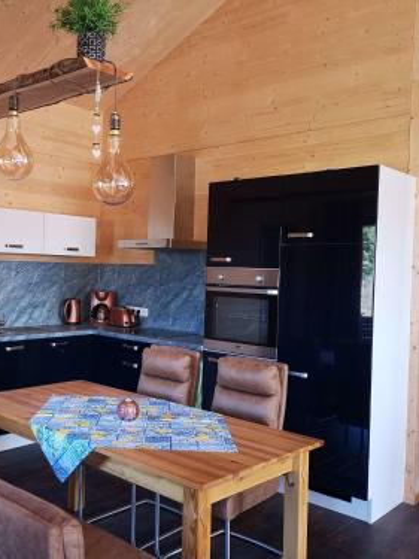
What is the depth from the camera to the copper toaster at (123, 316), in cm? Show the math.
Edge pixels: (109, 317), (140, 317)
Actual span parallel to the image plane ≈ 27.7 cm
Span in the image = 140 - 109 = 31 px
Focal length ≈ 610 px
Depth = focal length · actual span / span in the image = 610 · 27.7 / 31 = 545.1 cm
